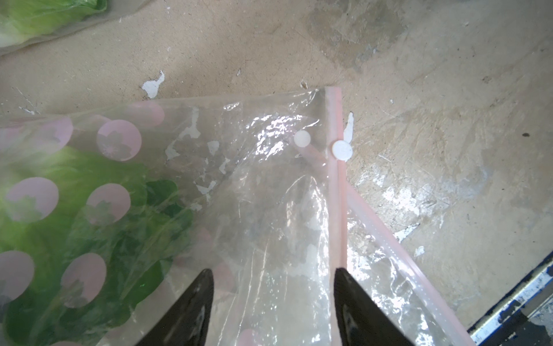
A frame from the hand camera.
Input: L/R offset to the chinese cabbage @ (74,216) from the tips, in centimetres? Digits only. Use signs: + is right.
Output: -12.4
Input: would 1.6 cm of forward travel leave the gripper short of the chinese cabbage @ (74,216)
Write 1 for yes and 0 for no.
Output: 1
